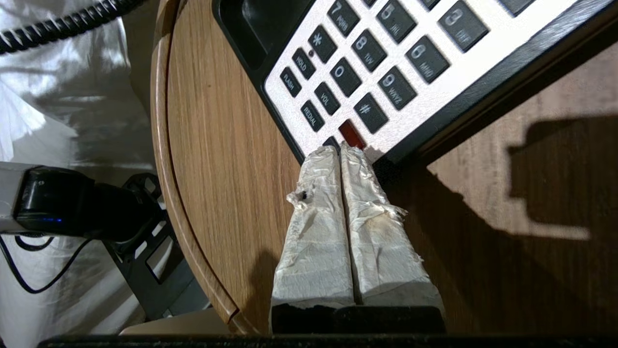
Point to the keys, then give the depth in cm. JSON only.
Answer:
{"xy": [372, 61], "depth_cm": 12.7}

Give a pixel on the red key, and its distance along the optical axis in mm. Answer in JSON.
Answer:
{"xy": [351, 134], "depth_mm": 140}

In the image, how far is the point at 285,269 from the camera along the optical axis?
7.5 cm

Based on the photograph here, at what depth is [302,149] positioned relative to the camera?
0.537 feet

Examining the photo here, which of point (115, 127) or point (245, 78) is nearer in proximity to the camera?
point (245, 78)

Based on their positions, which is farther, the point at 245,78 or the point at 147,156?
the point at 147,156

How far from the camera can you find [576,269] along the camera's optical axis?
12.5 centimetres

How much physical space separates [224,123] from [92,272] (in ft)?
2.16

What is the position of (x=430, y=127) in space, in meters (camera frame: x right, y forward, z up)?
(0.045, 0.116, 0.017)

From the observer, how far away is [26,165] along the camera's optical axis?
397 millimetres

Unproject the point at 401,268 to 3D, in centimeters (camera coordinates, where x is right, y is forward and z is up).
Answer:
(2.2, 7.4, -2.2)

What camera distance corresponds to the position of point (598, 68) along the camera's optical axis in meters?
0.11

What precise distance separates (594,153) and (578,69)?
0.03 metres

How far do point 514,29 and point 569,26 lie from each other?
0.01 m

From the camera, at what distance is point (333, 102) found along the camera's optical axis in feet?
0.47

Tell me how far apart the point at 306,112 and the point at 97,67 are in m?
0.41

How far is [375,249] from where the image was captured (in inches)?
3.10

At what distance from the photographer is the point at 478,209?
14.5cm

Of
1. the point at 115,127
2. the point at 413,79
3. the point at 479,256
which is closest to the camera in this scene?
the point at 413,79
